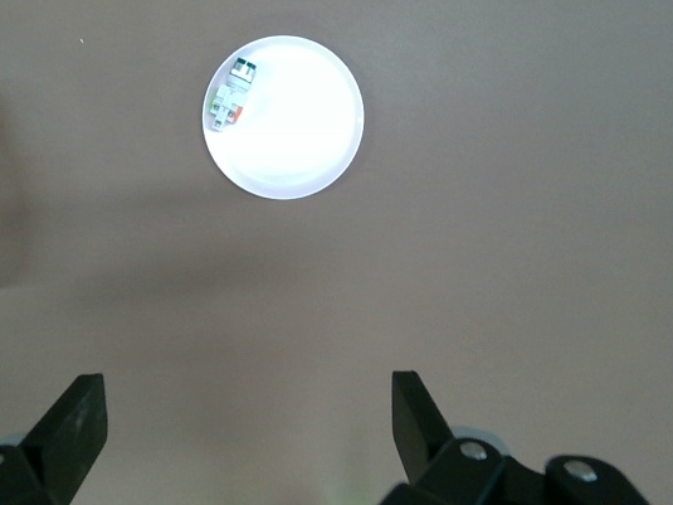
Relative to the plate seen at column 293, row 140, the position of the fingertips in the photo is lower.
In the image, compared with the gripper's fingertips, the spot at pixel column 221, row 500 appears lower.
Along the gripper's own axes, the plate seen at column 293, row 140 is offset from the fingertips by 1.2 inches right, 3.4 inches up and 16.8 inches forward.
